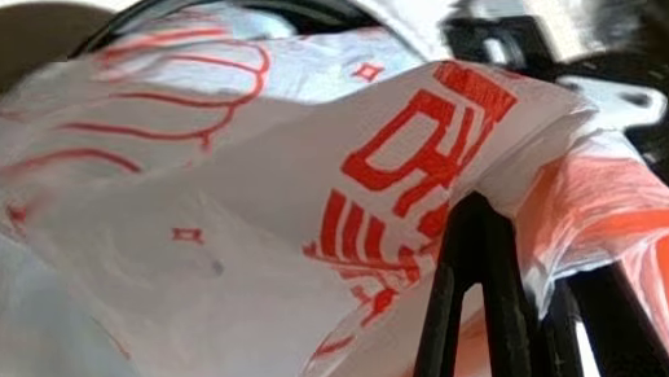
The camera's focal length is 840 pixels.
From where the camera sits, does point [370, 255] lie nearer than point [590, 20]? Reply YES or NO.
YES.
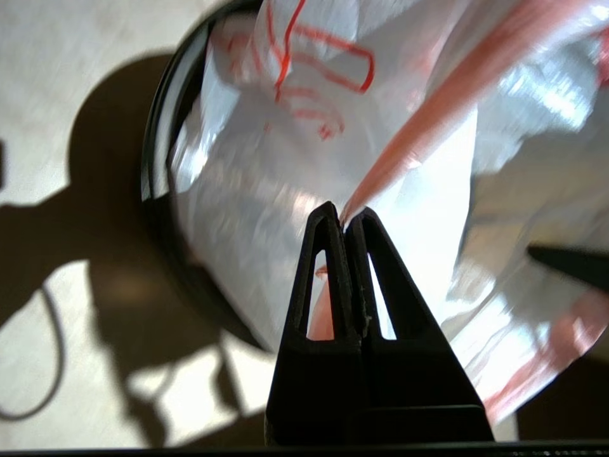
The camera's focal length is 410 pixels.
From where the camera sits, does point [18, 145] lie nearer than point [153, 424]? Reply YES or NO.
YES.
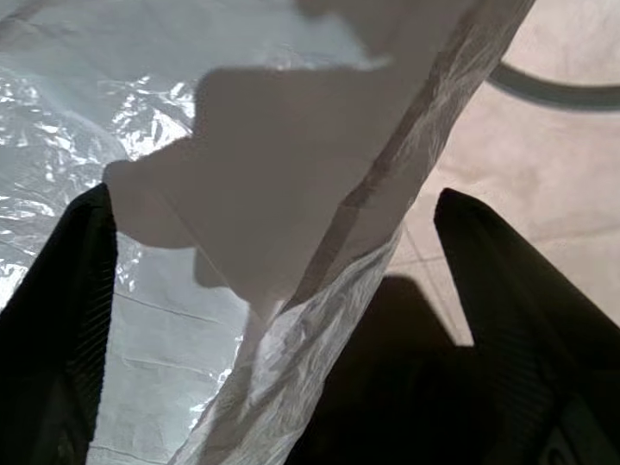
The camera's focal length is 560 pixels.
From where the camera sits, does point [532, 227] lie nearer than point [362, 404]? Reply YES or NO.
YES.
